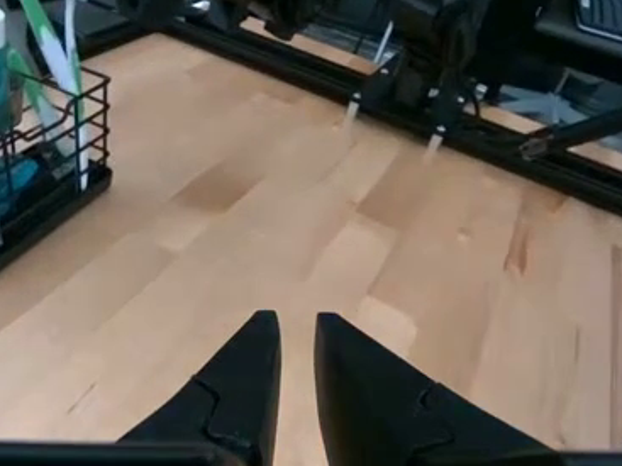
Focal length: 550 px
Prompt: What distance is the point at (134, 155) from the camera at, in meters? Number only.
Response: 0.515

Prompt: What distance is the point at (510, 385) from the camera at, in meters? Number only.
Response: 0.411

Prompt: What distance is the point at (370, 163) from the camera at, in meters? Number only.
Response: 0.611

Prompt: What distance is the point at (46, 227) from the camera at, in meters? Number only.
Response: 0.399

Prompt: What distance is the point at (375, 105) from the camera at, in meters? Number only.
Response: 0.684

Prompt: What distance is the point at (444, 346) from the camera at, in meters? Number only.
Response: 0.424

